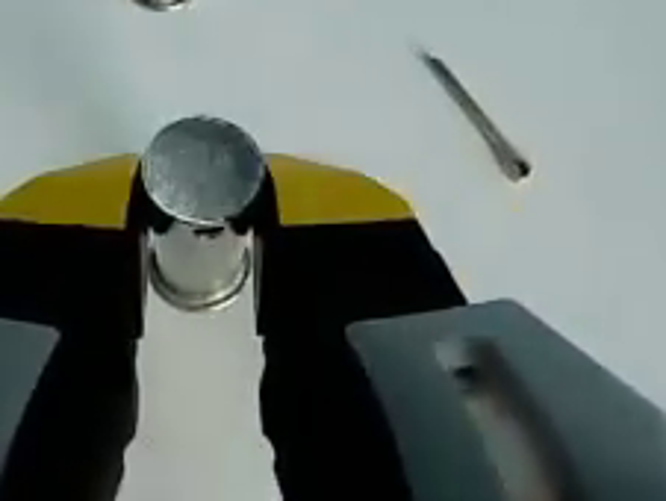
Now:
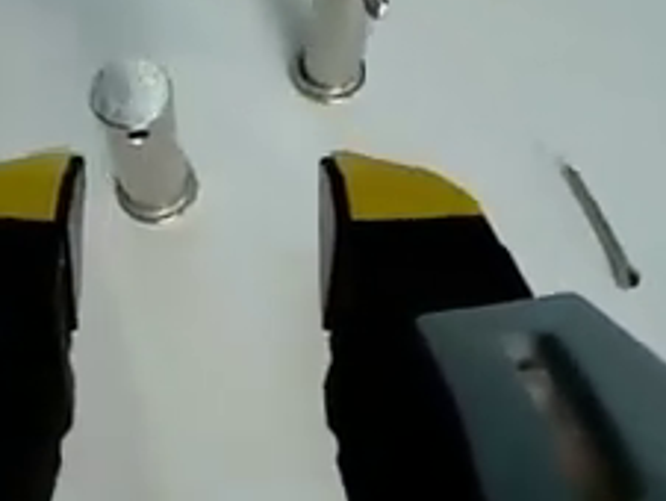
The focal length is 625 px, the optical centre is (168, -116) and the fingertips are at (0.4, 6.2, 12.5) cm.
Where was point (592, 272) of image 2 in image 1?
[475, 165]
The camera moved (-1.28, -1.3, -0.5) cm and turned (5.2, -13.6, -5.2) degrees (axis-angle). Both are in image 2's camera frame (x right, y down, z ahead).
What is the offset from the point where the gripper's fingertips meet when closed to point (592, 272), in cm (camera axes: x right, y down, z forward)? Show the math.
Match in image 1: (475, 165)
Lens distortion: too large to triangulate
Depth by eye ≈ 13.4 cm
Right of the camera ≈ 13.4 cm
Down from the camera ≈ 12.3 cm
From the fingertips = (right, down, depth) - fingertips = (13.4, 12.3, 13.4) - (0.4, 6.2, 12.5) = (13.0, 6.1, 0.9) cm
Would closing now pinch that exact spot? no
